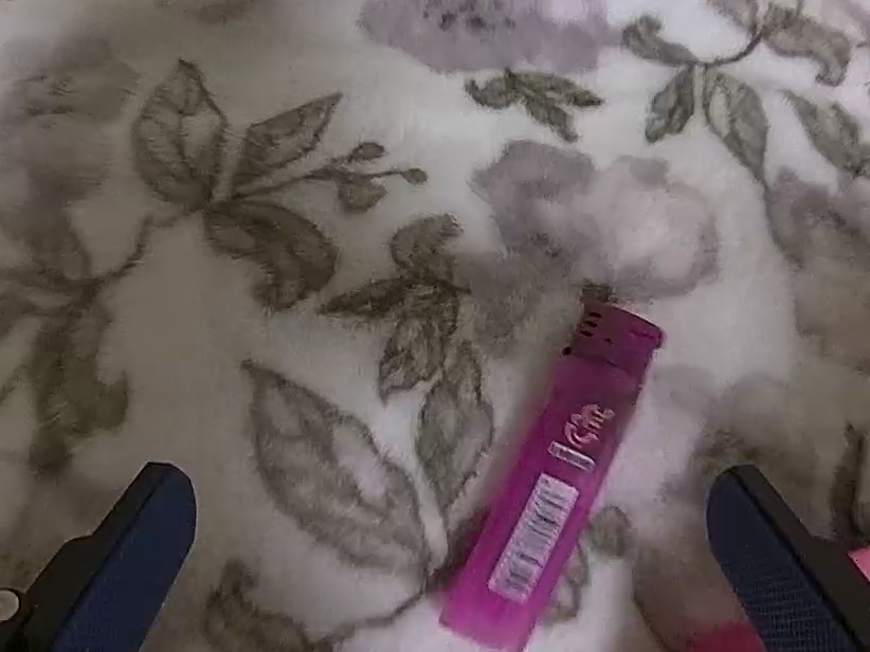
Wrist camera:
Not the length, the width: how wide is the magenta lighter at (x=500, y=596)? 19 mm or so.
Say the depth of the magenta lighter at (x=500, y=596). Around 123 mm.
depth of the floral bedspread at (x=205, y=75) Around 165 mm.
